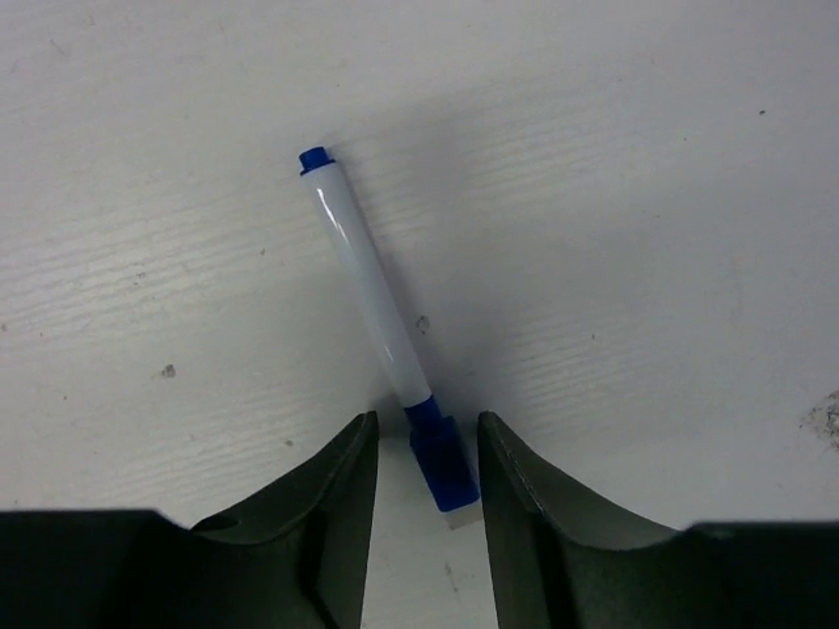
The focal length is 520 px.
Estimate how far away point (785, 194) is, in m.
0.132
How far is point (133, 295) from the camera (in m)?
0.140
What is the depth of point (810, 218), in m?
0.133
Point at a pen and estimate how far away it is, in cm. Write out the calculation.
Location: (438, 446)
Endpoints: (316, 147), (462, 506)
Apparent size = sqrt((462 - 316)^2 + (506 - 147)^2) = 388 px
True size ≈ 10.4 cm
Depth = focal length * true size / apparent size = 520 * 10.4 / 388 = 13.9 cm
